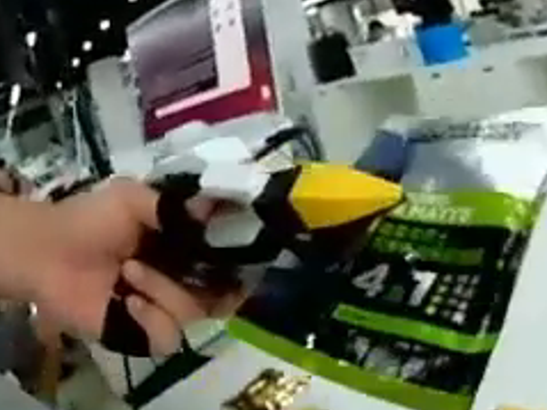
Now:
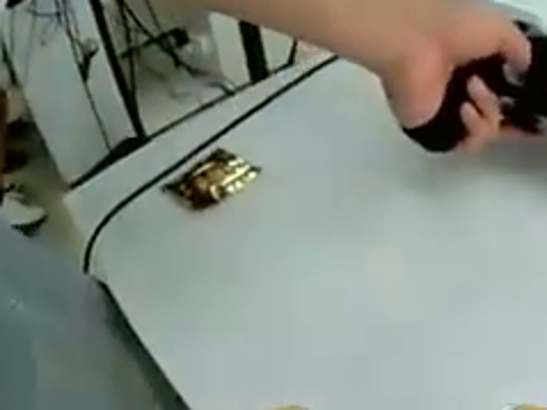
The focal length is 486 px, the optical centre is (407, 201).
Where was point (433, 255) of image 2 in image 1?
out of view
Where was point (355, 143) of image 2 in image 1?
hidden
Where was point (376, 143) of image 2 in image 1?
hidden
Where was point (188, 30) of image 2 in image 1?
hidden
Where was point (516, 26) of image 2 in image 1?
moved
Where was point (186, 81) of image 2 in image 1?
hidden
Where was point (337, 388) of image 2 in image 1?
out of view
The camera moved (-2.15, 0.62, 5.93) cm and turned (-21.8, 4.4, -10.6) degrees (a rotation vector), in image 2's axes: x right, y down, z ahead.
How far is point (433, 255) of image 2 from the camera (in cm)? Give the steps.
Same point in image 1: out of view, so can't triangulate
Depth by eye ≈ 28.6 cm
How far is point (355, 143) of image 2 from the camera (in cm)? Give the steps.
Same point in image 1: hidden, so can't triangulate
Depth by eye ≈ 37.7 cm
